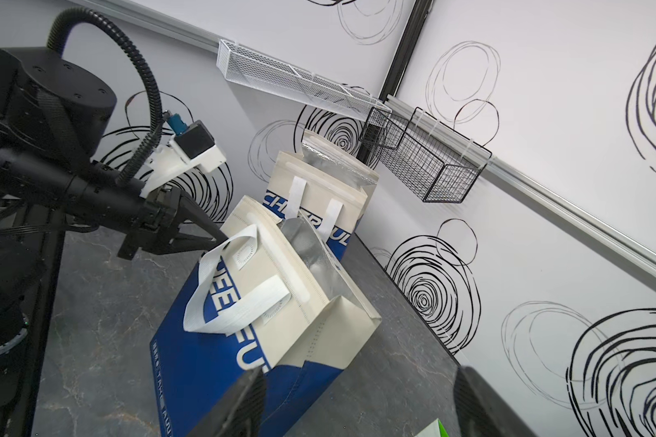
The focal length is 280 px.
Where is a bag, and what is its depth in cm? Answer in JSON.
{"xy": [304, 190], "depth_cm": 54.9}
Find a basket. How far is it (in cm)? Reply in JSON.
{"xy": [422, 152], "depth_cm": 76.0}
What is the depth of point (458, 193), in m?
0.661
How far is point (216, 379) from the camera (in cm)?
29.8
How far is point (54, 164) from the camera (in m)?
0.250
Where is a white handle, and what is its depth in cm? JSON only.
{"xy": [271, 293], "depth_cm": 30.1}
